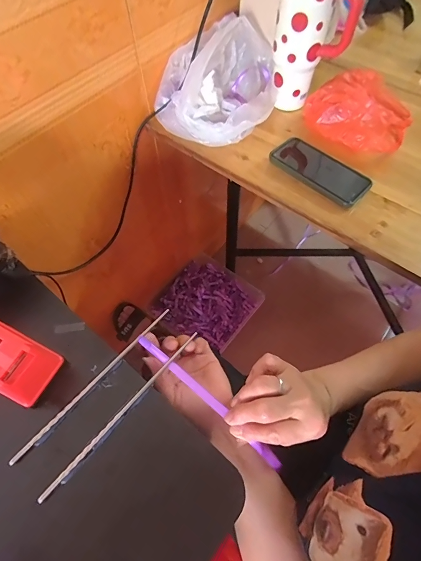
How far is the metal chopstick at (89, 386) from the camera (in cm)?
37.4
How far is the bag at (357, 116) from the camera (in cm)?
58.8
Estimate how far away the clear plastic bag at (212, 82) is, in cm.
60.0
